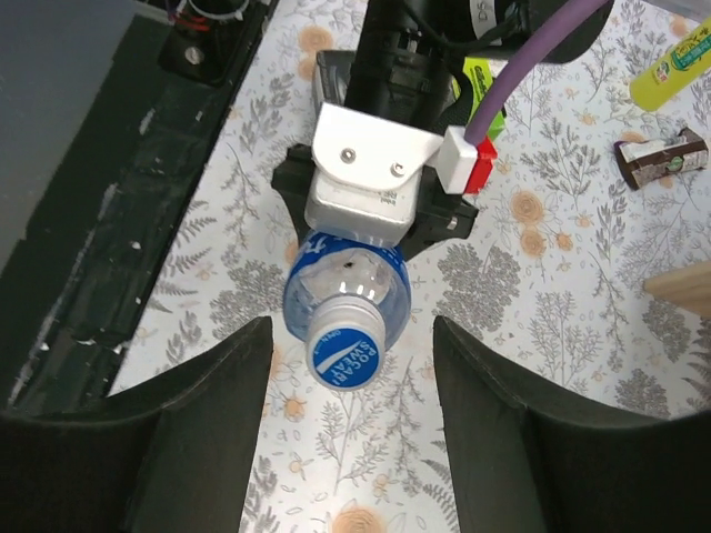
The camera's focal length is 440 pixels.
Q1. What gripper opening do I need for the bottle at (x=347, y=291)?
A1. 5.6 cm

Q2. Measure the width of the blue label at (x=347, y=355) from the image.
A2. 2.4 cm

Q3. Check whether the blue-topped white cap measures more than 7 cm from side to side. Return a boolean.
A3. false

